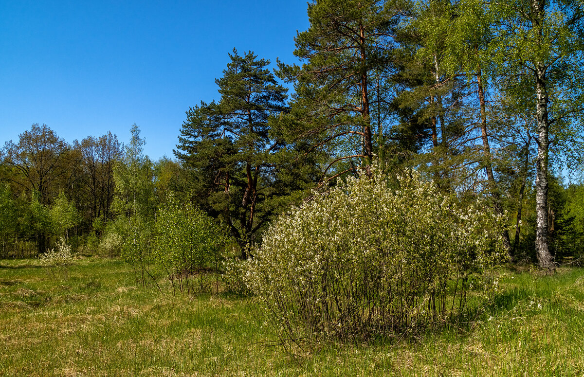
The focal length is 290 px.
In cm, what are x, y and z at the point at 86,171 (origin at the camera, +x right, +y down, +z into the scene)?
(-2672, -222, 3738)

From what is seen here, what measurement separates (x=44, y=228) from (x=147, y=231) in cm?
2037

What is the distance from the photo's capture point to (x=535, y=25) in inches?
389

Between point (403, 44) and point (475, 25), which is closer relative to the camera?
point (475, 25)

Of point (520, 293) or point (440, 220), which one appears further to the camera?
point (520, 293)

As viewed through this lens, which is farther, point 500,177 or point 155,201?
point 155,201

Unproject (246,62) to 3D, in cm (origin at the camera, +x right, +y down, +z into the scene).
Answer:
(-325, -905, 2069)

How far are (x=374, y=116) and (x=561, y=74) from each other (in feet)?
34.8

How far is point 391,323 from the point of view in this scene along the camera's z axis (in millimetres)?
5270

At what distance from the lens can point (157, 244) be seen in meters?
11.7

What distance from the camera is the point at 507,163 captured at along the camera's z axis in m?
12.3

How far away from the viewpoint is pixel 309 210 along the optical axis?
579cm

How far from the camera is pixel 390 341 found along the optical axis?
16.7 feet

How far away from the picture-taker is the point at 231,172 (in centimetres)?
2062

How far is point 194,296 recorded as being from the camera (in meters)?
11.2

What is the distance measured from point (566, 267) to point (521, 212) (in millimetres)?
14976

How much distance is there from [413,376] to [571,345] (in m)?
1.96

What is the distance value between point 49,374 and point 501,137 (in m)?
18.0

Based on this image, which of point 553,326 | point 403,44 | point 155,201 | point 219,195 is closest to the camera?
point 553,326

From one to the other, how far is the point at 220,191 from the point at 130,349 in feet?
49.8

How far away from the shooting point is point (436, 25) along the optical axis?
1222cm

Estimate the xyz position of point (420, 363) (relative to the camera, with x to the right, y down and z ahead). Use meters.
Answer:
(1.81, 2.46, 4.03)

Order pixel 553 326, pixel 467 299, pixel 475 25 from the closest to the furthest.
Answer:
pixel 553 326 → pixel 467 299 → pixel 475 25
